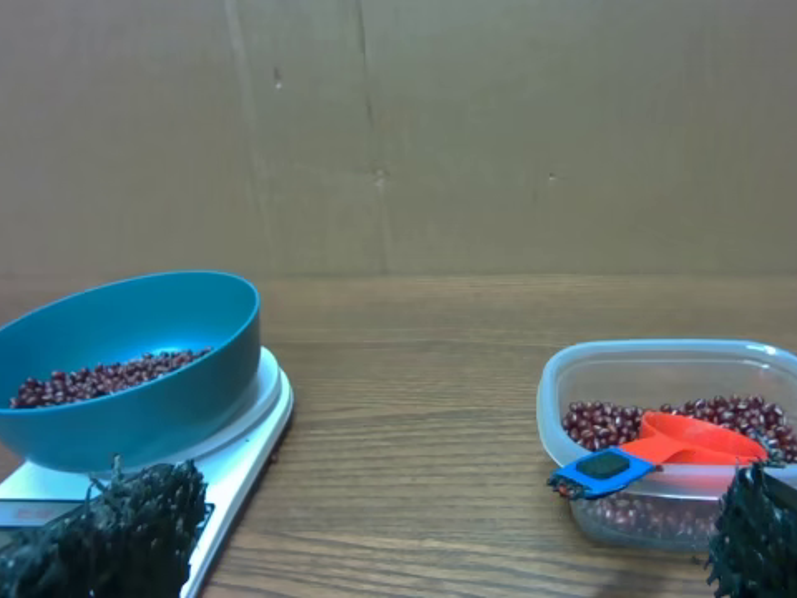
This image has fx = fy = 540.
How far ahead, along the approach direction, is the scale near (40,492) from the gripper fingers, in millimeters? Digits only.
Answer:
171
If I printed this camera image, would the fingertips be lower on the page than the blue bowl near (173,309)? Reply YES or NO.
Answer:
YES
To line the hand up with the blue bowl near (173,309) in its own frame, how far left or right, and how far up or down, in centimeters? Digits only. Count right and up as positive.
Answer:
-22.5, -10.8
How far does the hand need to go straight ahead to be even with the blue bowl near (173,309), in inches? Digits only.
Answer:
11.6
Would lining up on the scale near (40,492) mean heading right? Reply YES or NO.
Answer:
NO
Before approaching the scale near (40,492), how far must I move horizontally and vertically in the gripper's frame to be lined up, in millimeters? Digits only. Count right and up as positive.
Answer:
-259, -171
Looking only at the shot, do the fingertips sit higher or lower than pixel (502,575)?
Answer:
higher
